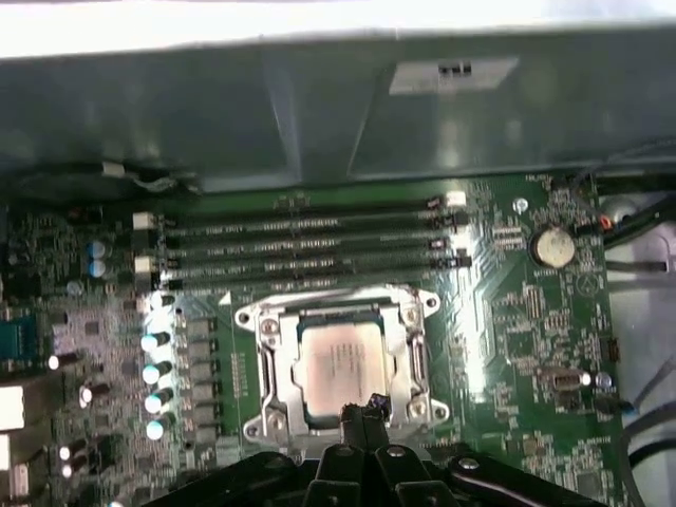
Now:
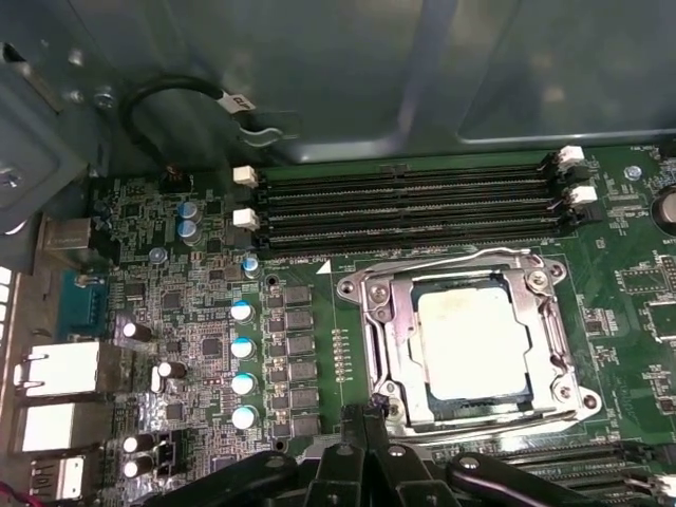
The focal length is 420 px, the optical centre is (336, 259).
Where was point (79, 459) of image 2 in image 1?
[24, 467]
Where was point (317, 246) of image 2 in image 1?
[218, 280]
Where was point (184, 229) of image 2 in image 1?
[94, 269]
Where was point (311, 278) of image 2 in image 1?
[213, 308]
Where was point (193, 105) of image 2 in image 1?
[77, 177]
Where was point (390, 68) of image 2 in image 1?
[260, 147]
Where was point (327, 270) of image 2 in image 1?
[228, 301]
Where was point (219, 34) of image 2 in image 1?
[78, 140]
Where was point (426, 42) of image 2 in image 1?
[287, 136]
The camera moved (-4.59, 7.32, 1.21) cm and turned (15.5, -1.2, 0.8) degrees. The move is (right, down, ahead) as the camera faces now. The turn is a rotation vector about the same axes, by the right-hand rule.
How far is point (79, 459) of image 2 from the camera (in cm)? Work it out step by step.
Match in image 1: (24, 467)
Lens distortion: small
With the camera's turn undone = (24, 467) rotated by (-15.5, 1.2, -0.8) degrees = (-19, 635)
Shift in y = 635 − 459 = 176 px
Pixels from centre = 635 − 259 = 376 px
Depth = (focal length × move down − pixels from centre × move ahead) / shift = (420 × 7.32 − 376 × 1.21) / 176 = (3074.4 − 454.96) / 176 = 2619.44 / 176 = 14.9 cm
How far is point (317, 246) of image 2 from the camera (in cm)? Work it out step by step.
Match in image 1: (218, 280)
Lens distortion: small
With the camera's turn undone = (218, 280) rotated by (-15.5, 1.2, -0.8) degrees = (223, 400)
Shift in y = 400 − 246 = 154 px
Pixels from centre = 400 − 259 = 141 px
Depth = (focal length × move down − pixels from centre × move ahead) / shift = (420 × 7.32 − 141 × 1.21) / 154 = (3074.4 − 170.61) / 154 = 2903.79 / 154 = 18.9 cm
